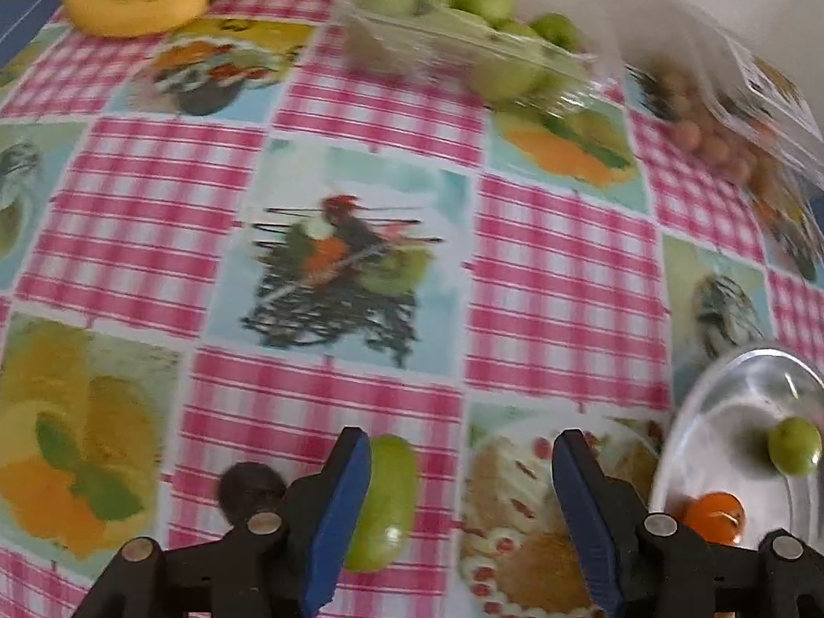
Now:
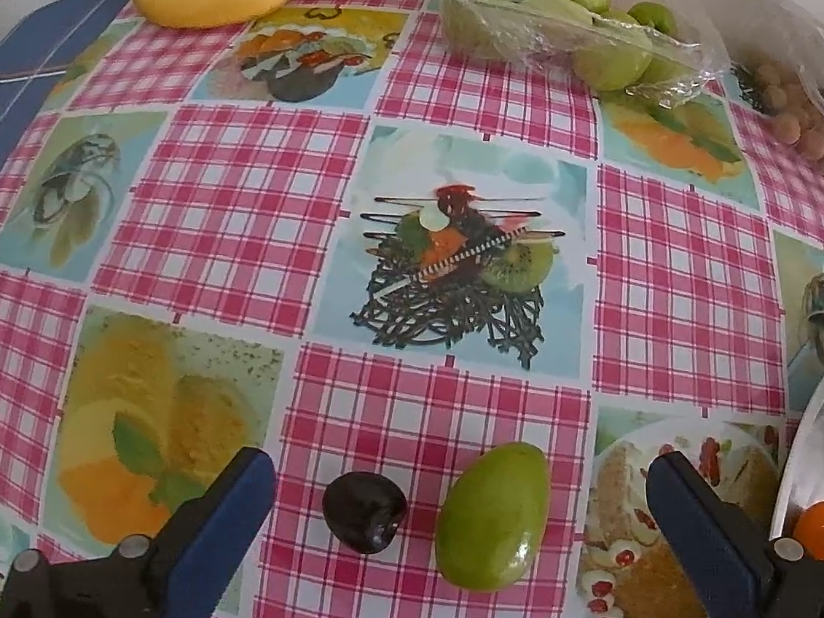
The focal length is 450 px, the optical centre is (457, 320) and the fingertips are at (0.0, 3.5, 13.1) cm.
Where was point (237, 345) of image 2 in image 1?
[142, 347]
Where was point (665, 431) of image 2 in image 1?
[540, 425]
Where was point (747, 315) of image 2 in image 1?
[629, 315]
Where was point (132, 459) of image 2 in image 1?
[54, 456]
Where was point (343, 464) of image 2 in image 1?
[234, 456]
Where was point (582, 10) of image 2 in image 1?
[478, 24]
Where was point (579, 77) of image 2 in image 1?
[472, 88]
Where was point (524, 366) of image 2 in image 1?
[398, 365]
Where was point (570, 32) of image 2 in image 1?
[461, 47]
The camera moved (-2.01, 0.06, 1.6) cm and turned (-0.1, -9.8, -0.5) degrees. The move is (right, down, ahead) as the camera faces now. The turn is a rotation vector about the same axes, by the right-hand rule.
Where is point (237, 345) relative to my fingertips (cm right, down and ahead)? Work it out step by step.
In image 1: (142, 347)
Lens distortion: too large to triangulate
Depth ≈ 17.5 cm
Right of the camera ≈ -9.4 cm
Down from the camera ≈ 1.0 cm
From the fingertips = (right, down, depth) - fingertips = (-9.4, 1.0, 17.5) - (0.0, 3.5, 13.1) = (-9.4, -2.5, 4.4) cm
Would closing now pinch that exact spot? no
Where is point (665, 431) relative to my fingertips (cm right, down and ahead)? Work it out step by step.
In image 1: (540, 425)
Lens distortion: too large to triangulate
Depth ≈ 18.4 cm
Right of the camera ≈ 9.4 cm
Down from the camera ≈ 5.0 cm
From the fingertips = (right, down, depth) - fingertips = (9.4, 5.0, 18.4) - (0.0, 3.5, 13.1) = (9.4, 1.5, 5.3) cm
Would closing now pinch that exact spot? no
